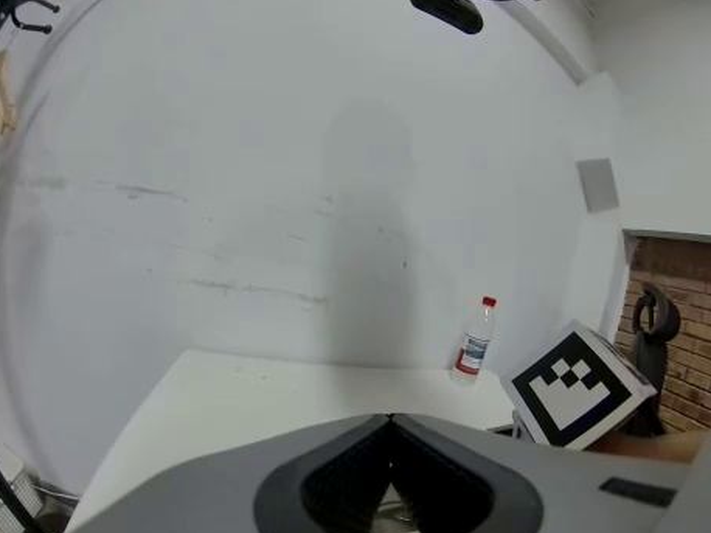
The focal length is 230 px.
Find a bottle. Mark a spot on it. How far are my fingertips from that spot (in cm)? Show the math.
Where the fingertips would meet: at (405, 399), depth ~ 11.0 cm
Bottle: at (475, 342), depth ~ 54.9 cm
Forward = object depth - fingertip depth = 54.9 - 11.0 = 43.9 cm
Right of the fingertips ~ 20.5 cm
Down from the fingertips ~ 7.2 cm
Distance = sqrt(forward**2 + right**2 + down**2) = sqrt(43.9**2 + 20.5**2 + 7.2**2) = 49.0 cm
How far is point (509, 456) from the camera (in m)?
0.065
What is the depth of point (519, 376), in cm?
13.7
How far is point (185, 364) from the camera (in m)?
0.339
